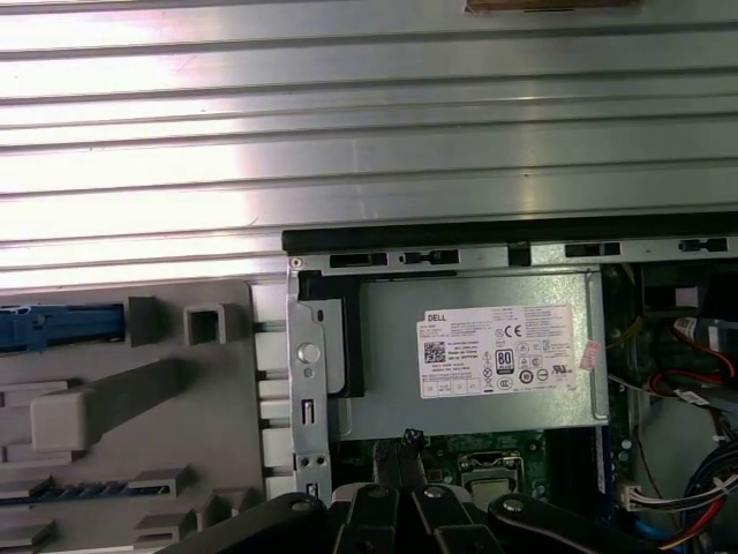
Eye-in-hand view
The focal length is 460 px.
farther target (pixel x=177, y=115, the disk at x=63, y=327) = pixel x=177, y=115
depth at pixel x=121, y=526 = 36.2 cm
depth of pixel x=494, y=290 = 22.3 cm
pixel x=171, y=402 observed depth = 36.8 cm
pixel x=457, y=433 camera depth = 22.1 cm
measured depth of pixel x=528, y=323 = 22.3 cm
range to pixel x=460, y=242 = 21.3 cm
